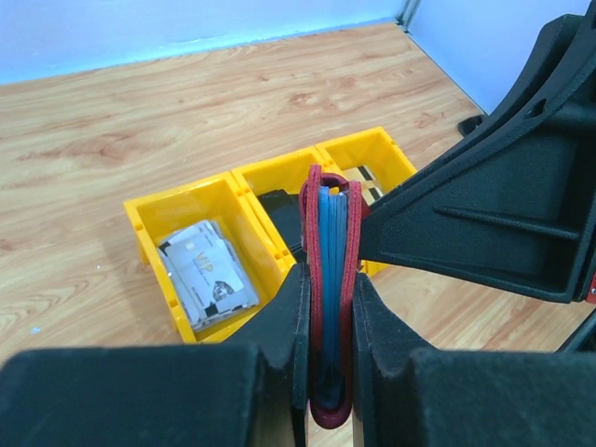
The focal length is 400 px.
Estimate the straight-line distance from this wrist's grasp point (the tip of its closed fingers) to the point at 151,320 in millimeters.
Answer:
354

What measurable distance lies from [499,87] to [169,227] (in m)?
0.74

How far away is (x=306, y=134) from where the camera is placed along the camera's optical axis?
647 mm

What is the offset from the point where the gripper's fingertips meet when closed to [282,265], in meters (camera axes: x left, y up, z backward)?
(0.030, -0.024, -0.276)

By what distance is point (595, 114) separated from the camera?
118 mm

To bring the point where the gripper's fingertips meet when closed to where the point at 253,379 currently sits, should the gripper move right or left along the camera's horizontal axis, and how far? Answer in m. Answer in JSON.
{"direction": "left", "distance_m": 0.018}

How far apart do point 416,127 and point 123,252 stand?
523mm

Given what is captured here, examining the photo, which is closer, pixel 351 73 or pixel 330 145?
pixel 330 145

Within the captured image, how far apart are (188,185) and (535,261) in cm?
37.9

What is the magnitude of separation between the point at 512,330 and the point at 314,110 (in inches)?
18.10

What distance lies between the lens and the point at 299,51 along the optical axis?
75.8 centimetres

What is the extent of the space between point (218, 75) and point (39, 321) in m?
0.44

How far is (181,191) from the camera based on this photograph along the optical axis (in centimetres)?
44.9

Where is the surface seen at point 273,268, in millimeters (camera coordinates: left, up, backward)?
(25, -48, -435)

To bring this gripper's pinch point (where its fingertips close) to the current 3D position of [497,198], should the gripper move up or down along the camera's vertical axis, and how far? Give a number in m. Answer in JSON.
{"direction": "up", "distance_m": 0.029}

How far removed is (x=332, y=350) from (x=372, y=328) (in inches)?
1.02

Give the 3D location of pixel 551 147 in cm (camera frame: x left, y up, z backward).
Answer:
(-8.8, 2.6, -13.0)

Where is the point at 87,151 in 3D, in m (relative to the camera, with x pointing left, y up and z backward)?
(0.269, 0.092, -0.543)

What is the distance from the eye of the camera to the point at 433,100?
2.548ft

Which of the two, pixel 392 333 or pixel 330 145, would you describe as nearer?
pixel 392 333

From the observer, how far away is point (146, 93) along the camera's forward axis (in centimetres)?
61.9

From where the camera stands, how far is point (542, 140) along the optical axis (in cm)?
13.0

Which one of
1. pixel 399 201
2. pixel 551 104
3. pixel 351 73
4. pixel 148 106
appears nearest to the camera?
pixel 551 104

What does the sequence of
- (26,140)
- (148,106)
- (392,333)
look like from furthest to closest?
(148,106)
(26,140)
(392,333)

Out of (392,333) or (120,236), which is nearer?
(392,333)

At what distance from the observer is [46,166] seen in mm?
520

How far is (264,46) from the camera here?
743mm
